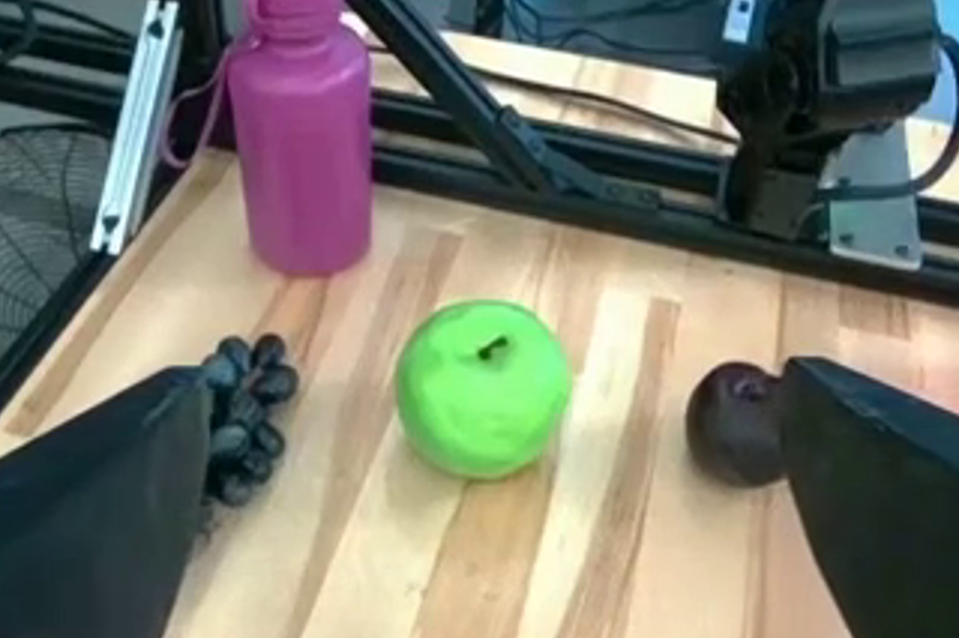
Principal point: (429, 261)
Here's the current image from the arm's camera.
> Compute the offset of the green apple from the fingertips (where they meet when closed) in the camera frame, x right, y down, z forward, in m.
0.016, 0.038, 0.318
